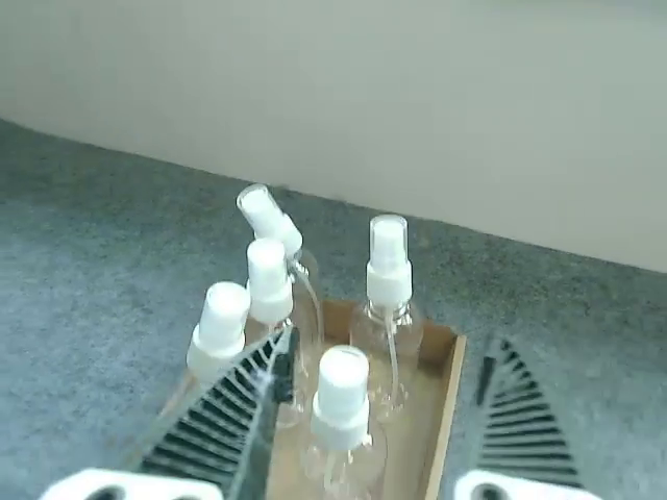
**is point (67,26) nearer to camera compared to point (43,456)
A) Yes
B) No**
B) No

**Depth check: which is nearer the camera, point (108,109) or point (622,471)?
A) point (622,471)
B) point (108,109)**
A) point (622,471)

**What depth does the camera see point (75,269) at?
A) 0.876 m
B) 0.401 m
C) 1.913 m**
B) 0.401 m

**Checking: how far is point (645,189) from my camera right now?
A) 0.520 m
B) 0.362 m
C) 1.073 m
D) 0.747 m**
B) 0.362 m

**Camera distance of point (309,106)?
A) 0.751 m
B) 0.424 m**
B) 0.424 m

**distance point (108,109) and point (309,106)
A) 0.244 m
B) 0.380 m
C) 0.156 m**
A) 0.244 m

